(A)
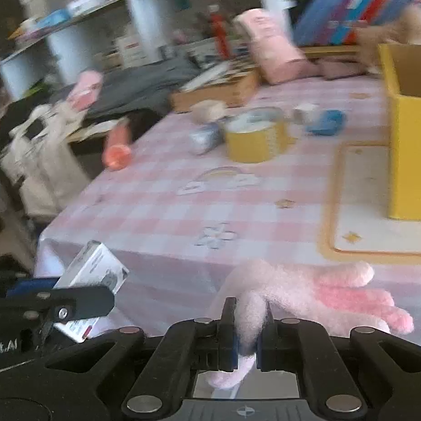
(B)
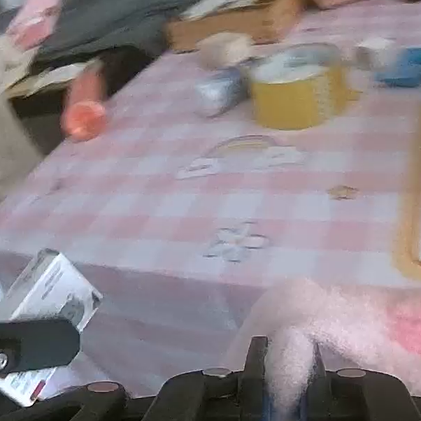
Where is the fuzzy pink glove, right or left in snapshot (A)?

right

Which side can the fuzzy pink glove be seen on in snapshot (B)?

right

